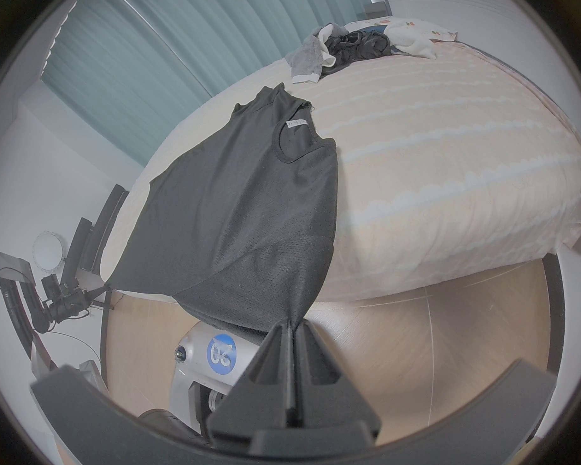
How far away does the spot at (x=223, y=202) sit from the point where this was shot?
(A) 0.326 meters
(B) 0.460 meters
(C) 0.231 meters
C
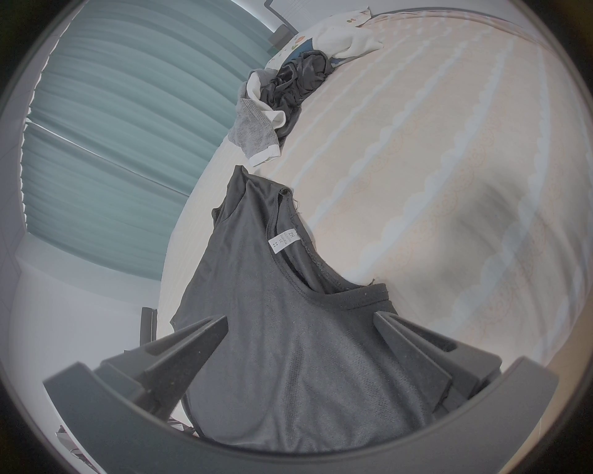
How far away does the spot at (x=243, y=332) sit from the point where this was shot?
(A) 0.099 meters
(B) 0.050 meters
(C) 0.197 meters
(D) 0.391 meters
C
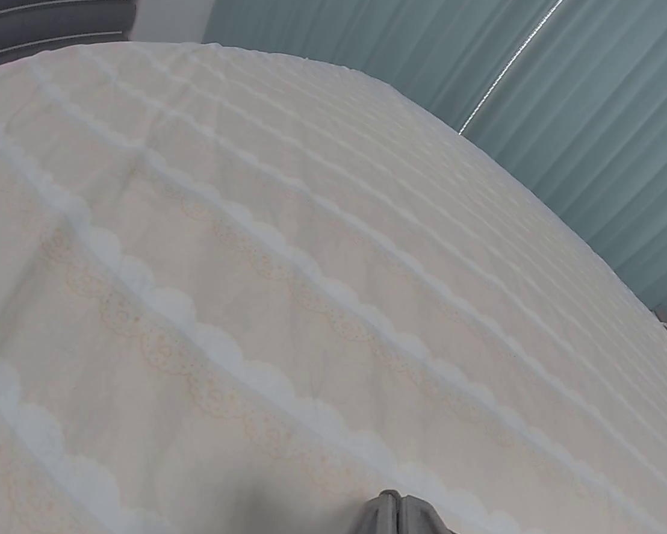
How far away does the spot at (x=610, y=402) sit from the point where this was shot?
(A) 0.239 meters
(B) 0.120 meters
A
